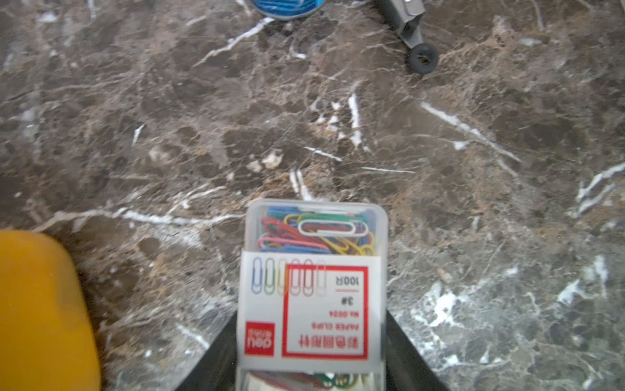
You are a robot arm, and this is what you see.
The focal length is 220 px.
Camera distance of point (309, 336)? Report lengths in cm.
~7cm.

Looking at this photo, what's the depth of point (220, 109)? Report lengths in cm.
~18cm.

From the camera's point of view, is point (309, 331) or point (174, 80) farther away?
Point (174, 80).

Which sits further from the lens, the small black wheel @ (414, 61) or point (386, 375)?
The small black wheel @ (414, 61).

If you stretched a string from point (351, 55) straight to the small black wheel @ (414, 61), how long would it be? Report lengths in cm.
~5cm.

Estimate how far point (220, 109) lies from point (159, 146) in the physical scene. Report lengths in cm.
~5cm.

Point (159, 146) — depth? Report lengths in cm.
~17cm.

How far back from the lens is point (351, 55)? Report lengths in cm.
~18cm.

